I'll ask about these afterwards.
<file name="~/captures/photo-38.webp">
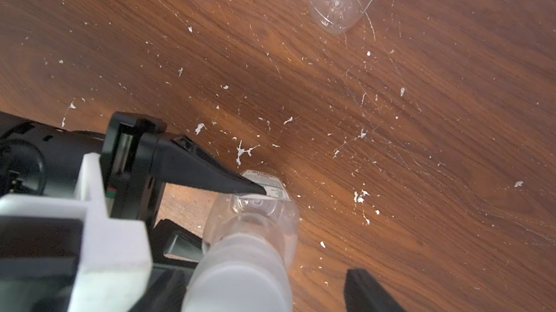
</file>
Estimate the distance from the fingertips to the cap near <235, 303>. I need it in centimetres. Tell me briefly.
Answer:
Something like 1.4 cm.
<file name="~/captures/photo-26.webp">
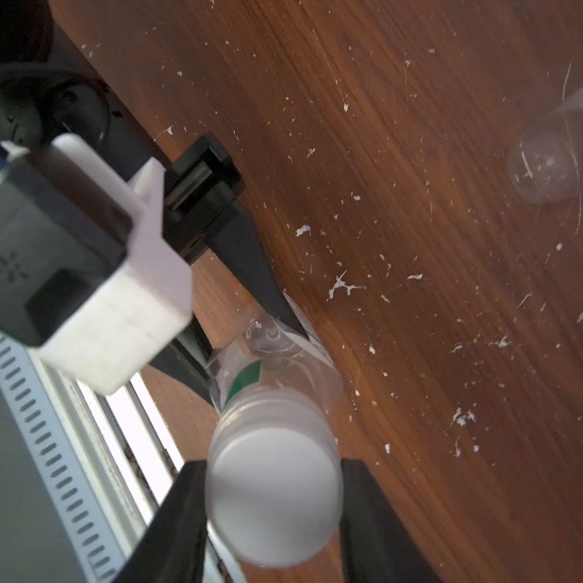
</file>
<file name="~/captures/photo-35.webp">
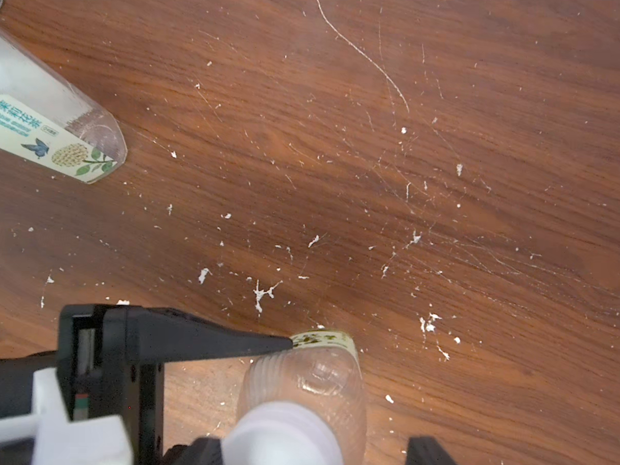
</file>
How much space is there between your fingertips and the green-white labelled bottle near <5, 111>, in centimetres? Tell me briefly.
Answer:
Around 28.3 cm to the green-white labelled bottle near <5, 111>.
